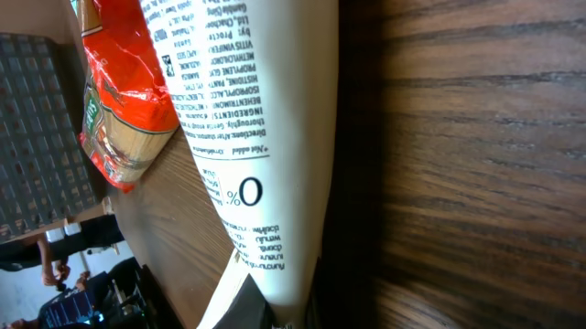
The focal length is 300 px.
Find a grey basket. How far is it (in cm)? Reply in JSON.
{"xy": [48, 193], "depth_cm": 57.7}
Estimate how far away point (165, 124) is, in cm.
17.3
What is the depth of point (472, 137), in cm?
6.2
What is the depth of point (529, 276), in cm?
6.1
